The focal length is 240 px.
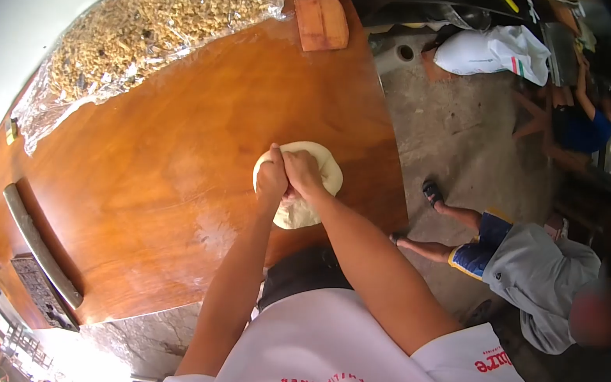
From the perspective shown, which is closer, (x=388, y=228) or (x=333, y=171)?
(x=333, y=171)

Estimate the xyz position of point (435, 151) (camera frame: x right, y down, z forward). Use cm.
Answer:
(88.9, -27.6, 145.0)

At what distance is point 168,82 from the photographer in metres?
0.43

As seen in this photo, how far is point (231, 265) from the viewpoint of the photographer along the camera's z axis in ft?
1.12

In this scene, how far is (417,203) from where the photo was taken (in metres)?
1.56

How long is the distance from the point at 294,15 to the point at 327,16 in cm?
7.4

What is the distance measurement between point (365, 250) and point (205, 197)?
15.61 inches

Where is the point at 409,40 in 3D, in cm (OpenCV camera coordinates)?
(66.6, -95.4, 119.7)

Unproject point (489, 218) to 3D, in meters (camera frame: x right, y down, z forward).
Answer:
(1.006, 0.136, 1.020)

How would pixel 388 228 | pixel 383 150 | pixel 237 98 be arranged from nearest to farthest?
1. pixel 237 98
2. pixel 383 150
3. pixel 388 228

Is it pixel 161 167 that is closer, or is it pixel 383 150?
pixel 161 167

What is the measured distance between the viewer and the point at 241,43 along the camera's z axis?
436mm

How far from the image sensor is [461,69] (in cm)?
111.6

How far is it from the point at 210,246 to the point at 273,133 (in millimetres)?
328

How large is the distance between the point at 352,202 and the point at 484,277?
0.88 metres

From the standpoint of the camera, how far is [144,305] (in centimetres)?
59.2

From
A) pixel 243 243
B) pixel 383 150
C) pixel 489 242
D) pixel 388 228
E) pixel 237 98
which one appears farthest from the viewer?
pixel 489 242

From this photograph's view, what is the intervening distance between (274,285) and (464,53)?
59.60 inches

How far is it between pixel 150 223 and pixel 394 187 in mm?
655

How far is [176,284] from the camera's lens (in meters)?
0.59

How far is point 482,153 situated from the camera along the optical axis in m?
1.53

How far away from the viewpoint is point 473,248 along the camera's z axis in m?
1.04

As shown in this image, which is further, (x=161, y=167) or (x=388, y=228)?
(x=388, y=228)
